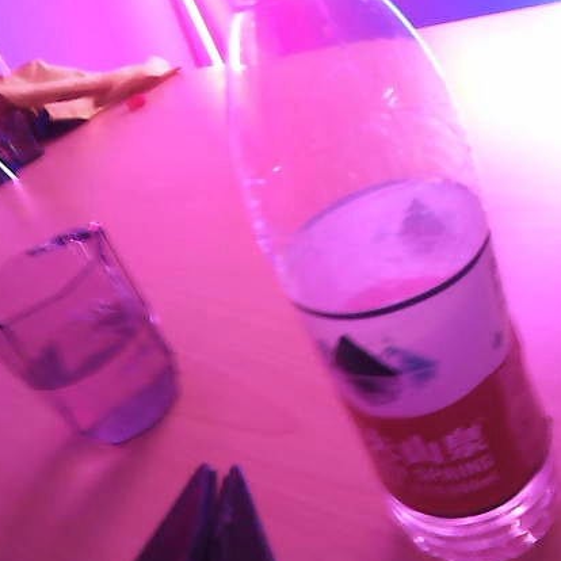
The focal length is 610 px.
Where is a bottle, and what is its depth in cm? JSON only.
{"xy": [351, 159], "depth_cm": 14.5}
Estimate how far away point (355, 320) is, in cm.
16.1
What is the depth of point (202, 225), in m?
0.55
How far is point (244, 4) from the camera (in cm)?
14.2
